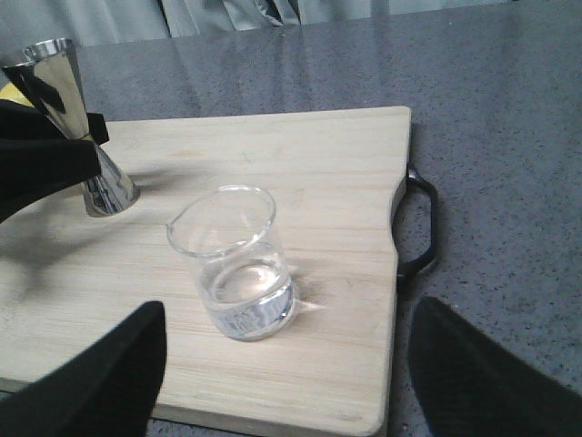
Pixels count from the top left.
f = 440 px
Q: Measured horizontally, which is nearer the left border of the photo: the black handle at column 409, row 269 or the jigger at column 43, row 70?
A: The jigger.
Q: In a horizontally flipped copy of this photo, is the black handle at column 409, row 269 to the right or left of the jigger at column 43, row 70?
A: Left.
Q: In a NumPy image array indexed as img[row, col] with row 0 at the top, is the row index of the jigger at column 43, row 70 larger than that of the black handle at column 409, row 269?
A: No.
